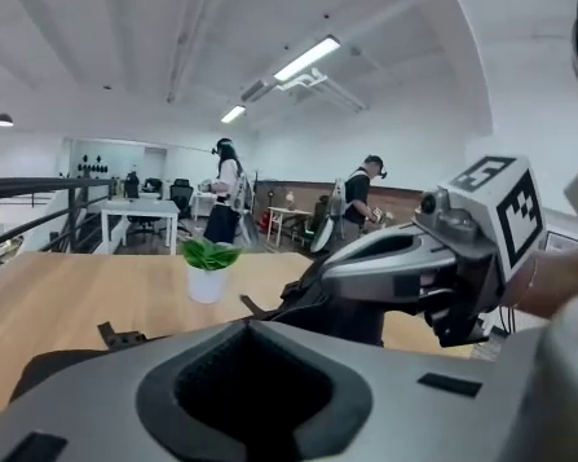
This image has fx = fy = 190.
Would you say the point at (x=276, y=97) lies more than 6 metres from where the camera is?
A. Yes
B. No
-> B. No
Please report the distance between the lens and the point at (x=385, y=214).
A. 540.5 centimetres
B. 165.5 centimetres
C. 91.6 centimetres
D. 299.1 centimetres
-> D. 299.1 centimetres
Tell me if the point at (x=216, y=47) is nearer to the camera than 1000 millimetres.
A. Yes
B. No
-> B. No
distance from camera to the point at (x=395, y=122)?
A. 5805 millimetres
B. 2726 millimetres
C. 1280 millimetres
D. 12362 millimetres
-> B. 2726 millimetres
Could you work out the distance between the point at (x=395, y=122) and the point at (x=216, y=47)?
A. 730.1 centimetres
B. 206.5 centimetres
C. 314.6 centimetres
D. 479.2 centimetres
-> C. 314.6 centimetres
